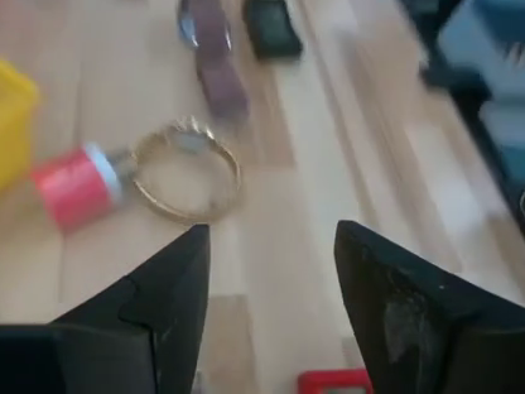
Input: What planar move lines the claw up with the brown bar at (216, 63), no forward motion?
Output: Left by 2.7 centimetres, then up by 2.9 centimetres.
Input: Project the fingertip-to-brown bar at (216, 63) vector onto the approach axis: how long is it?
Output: 18.3 centimetres.
